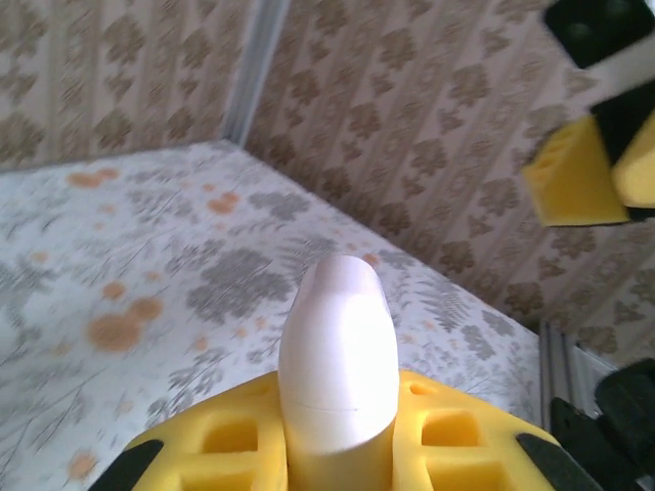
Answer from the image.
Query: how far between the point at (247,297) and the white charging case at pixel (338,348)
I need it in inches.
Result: Straight line: 16.6 inches.
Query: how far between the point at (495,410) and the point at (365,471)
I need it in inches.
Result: Straight line: 1.0 inches.
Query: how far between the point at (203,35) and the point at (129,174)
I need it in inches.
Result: Straight line: 11.0 inches.
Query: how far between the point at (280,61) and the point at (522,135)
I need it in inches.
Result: Straight line: 18.7 inches.
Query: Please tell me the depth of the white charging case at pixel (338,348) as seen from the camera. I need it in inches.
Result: Roughly 2.6 inches from the viewpoint.
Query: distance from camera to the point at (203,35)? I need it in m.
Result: About 0.672 metres.
